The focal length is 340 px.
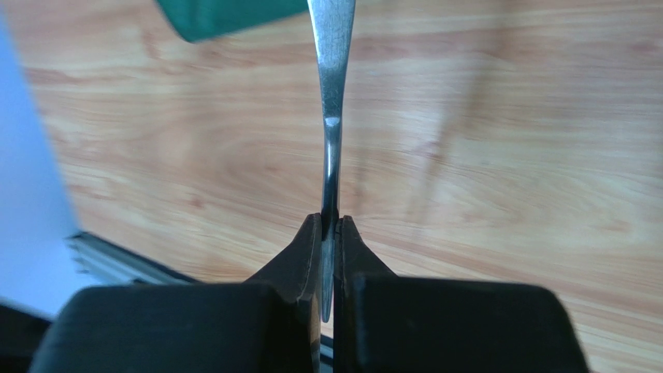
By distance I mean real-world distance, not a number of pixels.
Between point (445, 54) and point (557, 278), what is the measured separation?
0.15 meters

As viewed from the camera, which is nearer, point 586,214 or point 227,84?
point 586,214

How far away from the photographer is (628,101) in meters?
0.16

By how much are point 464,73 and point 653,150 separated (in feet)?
0.32

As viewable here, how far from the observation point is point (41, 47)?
436mm

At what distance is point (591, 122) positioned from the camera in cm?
16.8

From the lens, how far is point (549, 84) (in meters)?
0.17

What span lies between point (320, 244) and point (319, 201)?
0.564ft

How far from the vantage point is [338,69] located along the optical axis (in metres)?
0.11

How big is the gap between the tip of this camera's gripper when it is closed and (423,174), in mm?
102

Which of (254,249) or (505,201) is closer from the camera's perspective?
(505,201)

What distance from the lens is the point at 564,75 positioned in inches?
6.58

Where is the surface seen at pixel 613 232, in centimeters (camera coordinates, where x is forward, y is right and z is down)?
(17.9, 15.5, 2.5)

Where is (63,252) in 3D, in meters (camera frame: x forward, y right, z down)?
(0.615, -0.491, 0.125)

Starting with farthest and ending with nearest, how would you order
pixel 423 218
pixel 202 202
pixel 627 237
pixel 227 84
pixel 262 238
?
pixel 202 202
pixel 262 238
pixel 227 84
pixel 423 218
pixel 627 237

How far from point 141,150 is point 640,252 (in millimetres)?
452

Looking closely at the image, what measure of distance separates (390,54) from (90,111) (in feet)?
1.34

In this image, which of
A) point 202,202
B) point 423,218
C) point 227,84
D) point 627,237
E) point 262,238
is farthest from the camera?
point 202,202

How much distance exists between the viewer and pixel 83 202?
0.54 meters

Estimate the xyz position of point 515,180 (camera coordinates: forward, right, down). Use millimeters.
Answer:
(196, 111, -3)

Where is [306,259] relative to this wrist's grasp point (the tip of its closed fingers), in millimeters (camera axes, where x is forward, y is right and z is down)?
(-56, -5, 4)

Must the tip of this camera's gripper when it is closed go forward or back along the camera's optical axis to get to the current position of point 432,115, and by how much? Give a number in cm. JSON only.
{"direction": "forward", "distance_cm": 5.8}

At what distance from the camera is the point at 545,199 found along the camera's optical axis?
0.627ft

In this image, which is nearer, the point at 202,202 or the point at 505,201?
the point at 505,201

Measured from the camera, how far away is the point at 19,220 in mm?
553

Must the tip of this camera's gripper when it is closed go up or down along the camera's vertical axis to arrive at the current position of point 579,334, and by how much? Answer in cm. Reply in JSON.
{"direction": "down", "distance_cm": 7.6}

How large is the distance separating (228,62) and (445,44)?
176mm
